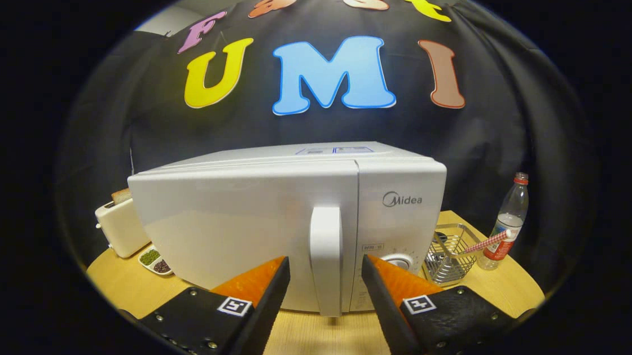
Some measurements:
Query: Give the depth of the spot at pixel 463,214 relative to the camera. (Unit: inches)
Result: About 18.5 inches.
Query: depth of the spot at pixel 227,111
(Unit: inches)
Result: Its depth is about 20.8 inches.
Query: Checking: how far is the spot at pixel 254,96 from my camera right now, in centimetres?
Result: 50.8 centimetres.
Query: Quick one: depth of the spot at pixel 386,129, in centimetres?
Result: Its depth is about 47.6 centimetres.
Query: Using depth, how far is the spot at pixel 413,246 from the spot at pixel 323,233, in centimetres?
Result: It's about 8.8 centimetres.
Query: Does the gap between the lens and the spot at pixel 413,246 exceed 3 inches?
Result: Yep
